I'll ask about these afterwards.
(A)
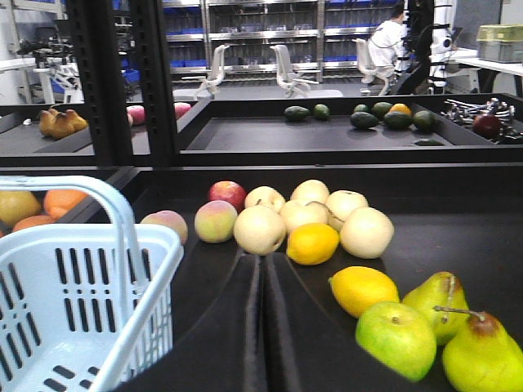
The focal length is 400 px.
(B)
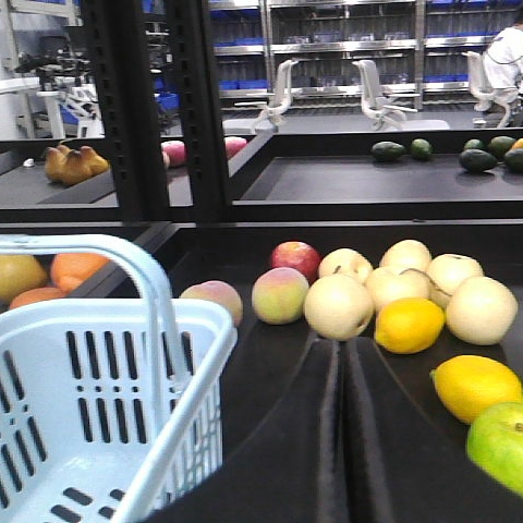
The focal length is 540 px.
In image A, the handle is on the left.
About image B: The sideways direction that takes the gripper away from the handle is right.
